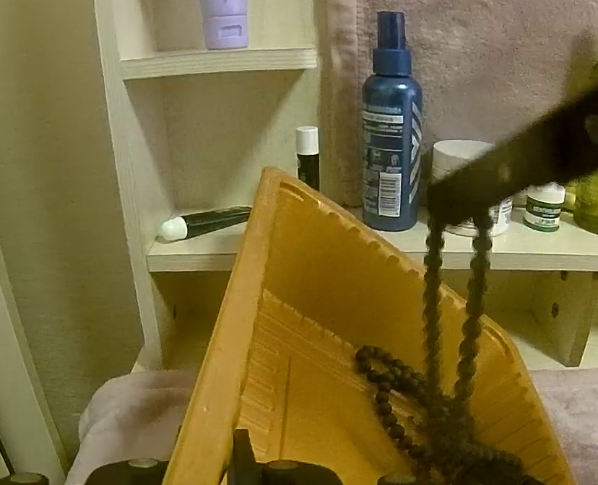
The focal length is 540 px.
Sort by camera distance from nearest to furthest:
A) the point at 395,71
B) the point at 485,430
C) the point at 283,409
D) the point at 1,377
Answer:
the point at 283,409 → the point at 485,430 → the point at 395,71 → the point at 1,377

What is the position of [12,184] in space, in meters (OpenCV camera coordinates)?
(-0.244, -0.056, 0.421)

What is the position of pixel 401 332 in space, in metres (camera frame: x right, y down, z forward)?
(0.067, 0.057, 0.344)

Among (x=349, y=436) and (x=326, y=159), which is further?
(x=326, y=159)

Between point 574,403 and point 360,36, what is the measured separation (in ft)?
0.98

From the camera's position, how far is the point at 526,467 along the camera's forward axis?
0.858 feet

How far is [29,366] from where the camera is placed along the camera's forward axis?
18.01 inches

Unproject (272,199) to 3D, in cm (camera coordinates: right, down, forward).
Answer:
(-1.4, -2.3, 28.6)

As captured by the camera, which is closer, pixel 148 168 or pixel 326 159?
pixel 148 168

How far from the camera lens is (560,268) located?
35.5cm

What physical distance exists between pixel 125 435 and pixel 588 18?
0.46 m

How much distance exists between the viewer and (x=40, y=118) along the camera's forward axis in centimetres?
40.2

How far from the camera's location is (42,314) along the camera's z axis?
0.47 m

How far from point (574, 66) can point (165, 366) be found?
39.5 cm

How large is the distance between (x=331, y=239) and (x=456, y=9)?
202 millimetres

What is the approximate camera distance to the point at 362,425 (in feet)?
0.92

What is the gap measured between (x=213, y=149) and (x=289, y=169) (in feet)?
0.20

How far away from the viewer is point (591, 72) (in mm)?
364

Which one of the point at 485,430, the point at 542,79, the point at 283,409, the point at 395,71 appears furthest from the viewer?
the point at 542,79

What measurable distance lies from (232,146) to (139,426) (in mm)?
221

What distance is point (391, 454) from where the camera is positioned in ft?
0.91

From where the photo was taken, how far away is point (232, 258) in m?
0.35

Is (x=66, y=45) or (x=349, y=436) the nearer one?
(x=349, y=436)
